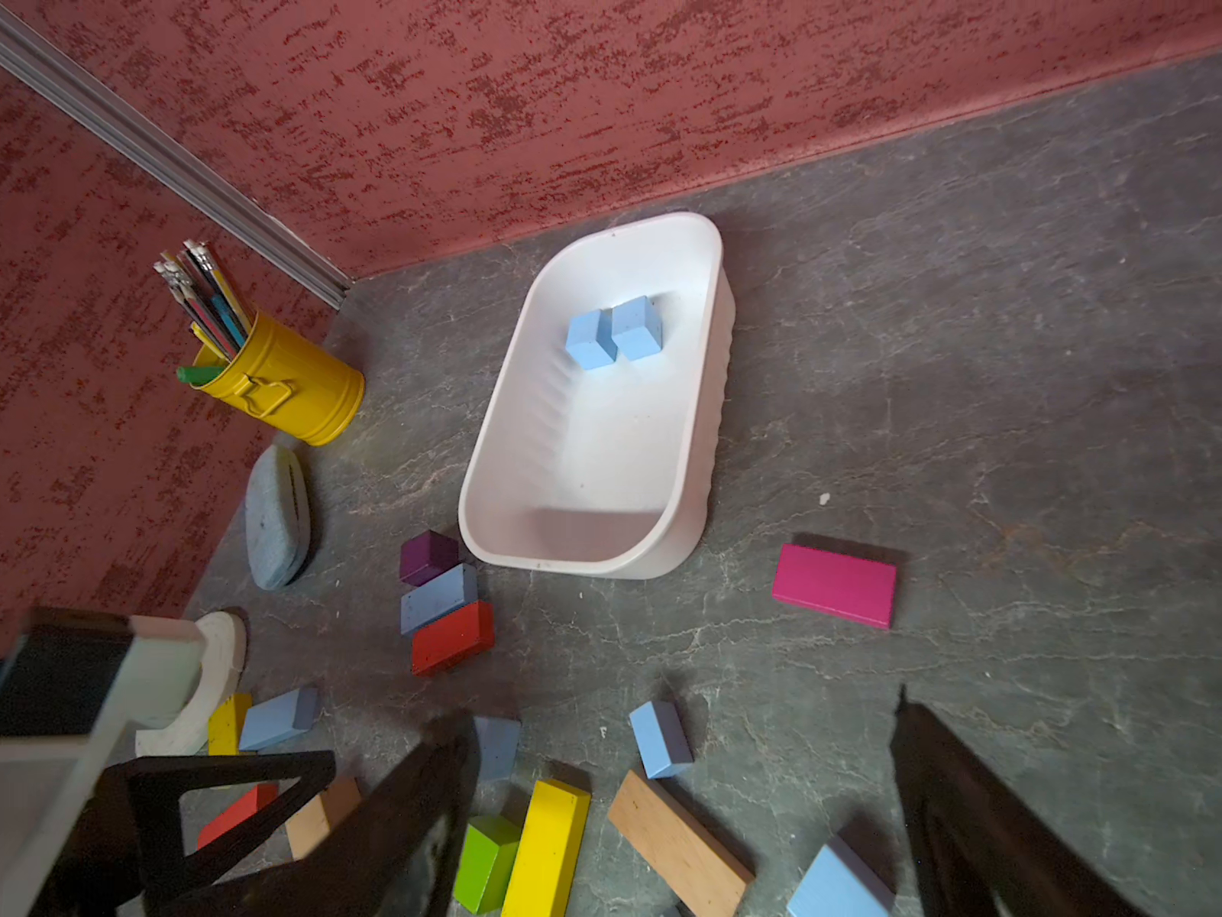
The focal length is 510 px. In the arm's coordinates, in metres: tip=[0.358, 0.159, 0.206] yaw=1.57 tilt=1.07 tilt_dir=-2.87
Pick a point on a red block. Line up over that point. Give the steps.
Red block: pixel (461, 635)
Where the gripper would land: (857, 767)
Error right in the picture ≈ -0.251 m
Error up in the picture ≈ 0.074 m
Picture right, in the arm's axes = (cos(yaw), sin(yaw)) = (cos(1.57), sin(1.57)) = (0.001, 1.000)
Picture up, in the arm's axes = (-sin(yaw), cos(yaw)) = (-1.000, 0.001)
Move = error right · picture right + error up · picture up = -0.251 · (0.001, 1.000) + 0.074 · (-1.000, 0.001) = (-0.074, -0.251) m
New position = tip + move = (0.358, 0.159) + (-0.074, -0.251) = (0.284, -0.092) m
Length of the move = √((-0.074)² + (-0.251)²) = 0.262 m
Lined up before moving (within 0.02 m)? 0.262 ≥ 0.02, so no
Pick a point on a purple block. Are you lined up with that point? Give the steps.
Purple block: pixel (431, 552)
Where the gripper would land: (857, 767)
Error right in the picture ≈ -0.282 m
Error up in the picture ≈ 0.130 m
Picture right, in the arm's axes = (cos(yaw), sin(yaw)) = (cos(1.57), sin(1.57)) = (0.001, 1.000)
Picture up, in the arm's axes = (-sin(yaw), cos(yaw)) = (-1.000, 0.001)
Move = error right · picture right + error up · picture up = -0.282 · (0.001, 1.000) + 0.130 · (-1.000, 0.001) = (-0.130, -0.282) m
New position = tip + move = (0.358, 0.159) + (-0.130, -0.282) = (0.228, -0.123) m
Length of the move = √((-0.130)² + (-0.282)²) = 0.311 m
Lined up (within 0.02 m)? 0.311 ≥ 0.02, so no
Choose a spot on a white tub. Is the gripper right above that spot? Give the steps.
White tub: pixel (583, 498)
Where the gripper would land: (857, 767)
Error right in the picture ≈ -0.166 m
Error up in the picture ≈ 0.159 m
Picture right, in the arm's axes = (cos(yaw), sin(yaw)) = (cos(1.57), sin(1.57)) = (0.001, 1.000)
Picture up, in the arm's axes = (-sin(yaw), cos(yaw)) = (-1.000, 0.001)
Move = error right · picture right + error up · picture up = -0.166 · (0.001, 1.000) + 0.159 · (-1.000, 0.001) = (-0.159, -0.166) m
New position = tip + move = (0.358, 0.159) + (-0.159, -0.166) = (0.199, -0.007) m
Length of the move = √((-0.159)² + (-0.166)²) = 0.230 m
Lined up (within 0.02 m)? 0.230 ≥ 0.02, so no
